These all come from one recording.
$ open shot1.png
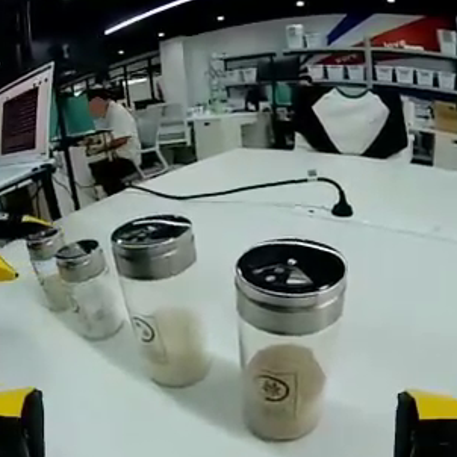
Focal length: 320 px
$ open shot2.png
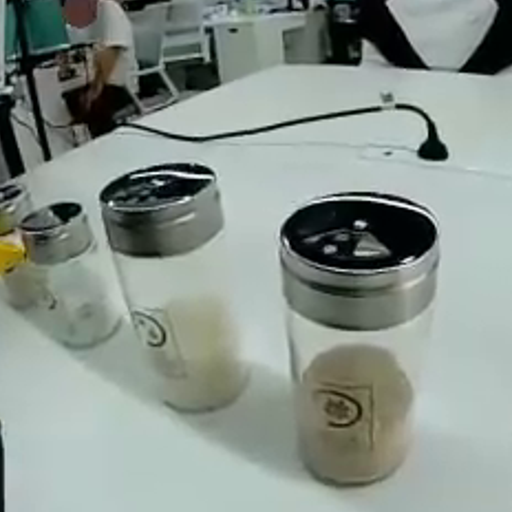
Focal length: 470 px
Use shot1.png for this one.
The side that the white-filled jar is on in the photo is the left.
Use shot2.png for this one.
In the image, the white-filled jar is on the left.
